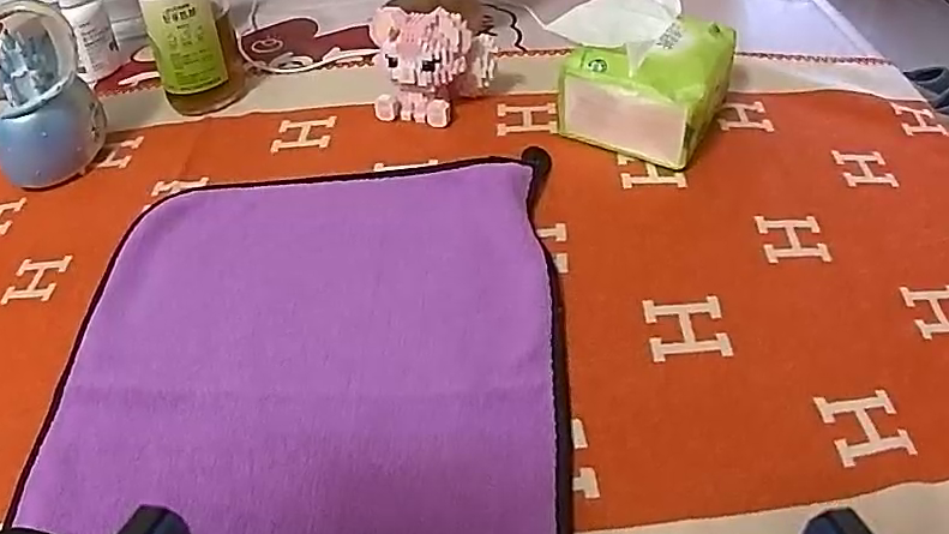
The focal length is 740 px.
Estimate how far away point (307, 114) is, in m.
0.578
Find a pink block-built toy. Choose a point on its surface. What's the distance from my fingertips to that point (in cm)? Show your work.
Where the fingertips would meet: pixel (499, 502), depth ≈ 12.9 cm
Pink block-built toy: pixel (433, 61), depth ≈ 52.8 cm
Forward = object depth - fingertip depth = 52.8 - 12.9 = 39.9 cm
Right of the fingertips ≈ -4.6 cm
Down from the fingertips ≈ -21.5 cm
Straight-line distance = sqrt(forward^2 + right^2 + down^2) = sqrt(39.9^2 + (-4.6)^2 + (-21.5)^2) = 45.6 cm
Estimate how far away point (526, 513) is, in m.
0.330
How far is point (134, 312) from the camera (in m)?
0.419
